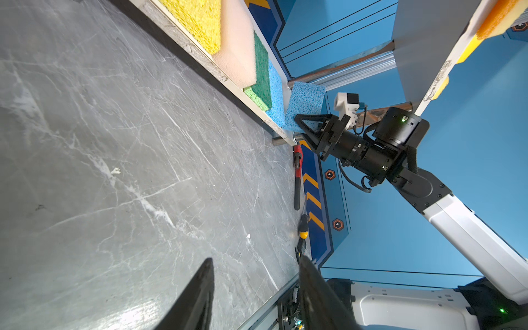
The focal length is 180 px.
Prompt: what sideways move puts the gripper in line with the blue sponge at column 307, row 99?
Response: 11.2 cm to the right, roughly.

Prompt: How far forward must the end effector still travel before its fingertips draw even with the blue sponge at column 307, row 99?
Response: The blue sponge at column 307, row 99 is 37.7 cm ahead.

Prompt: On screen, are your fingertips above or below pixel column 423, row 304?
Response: In the photo, the fingertips are above pixel column 423, row 304.

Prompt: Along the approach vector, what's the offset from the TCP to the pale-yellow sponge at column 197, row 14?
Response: About 16.8 cm.

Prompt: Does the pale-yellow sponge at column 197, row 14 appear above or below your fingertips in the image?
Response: In the image, the pale-yellow sponge at column 197, row 14 is above the fingertips.

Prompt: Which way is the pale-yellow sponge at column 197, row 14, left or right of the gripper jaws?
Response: Left.

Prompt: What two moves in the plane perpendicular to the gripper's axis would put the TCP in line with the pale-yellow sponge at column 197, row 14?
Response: The gripper should go 6.2 cm to the left and 12.9 cm up.

